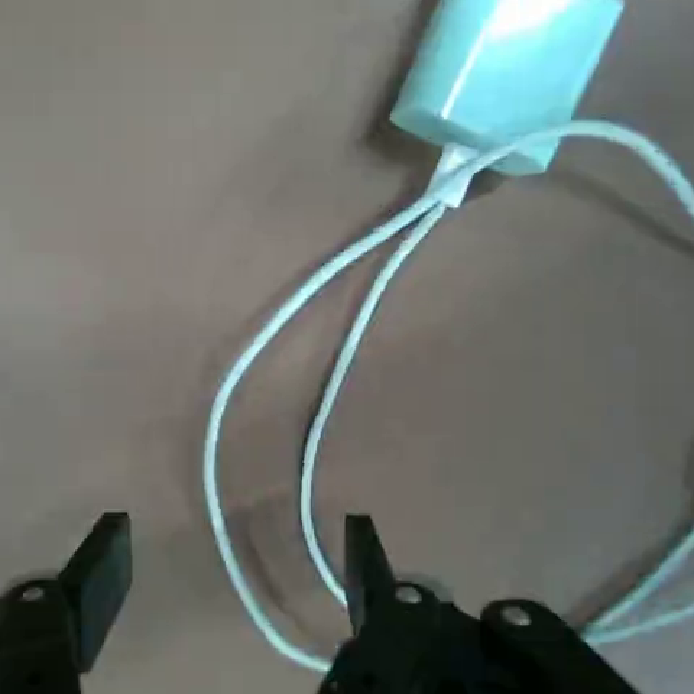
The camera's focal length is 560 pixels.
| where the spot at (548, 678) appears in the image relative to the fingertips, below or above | below |
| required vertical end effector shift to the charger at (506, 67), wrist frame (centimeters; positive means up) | 12.4 |
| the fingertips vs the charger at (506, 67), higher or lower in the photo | lower |
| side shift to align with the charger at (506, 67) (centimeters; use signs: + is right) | 6.8 |
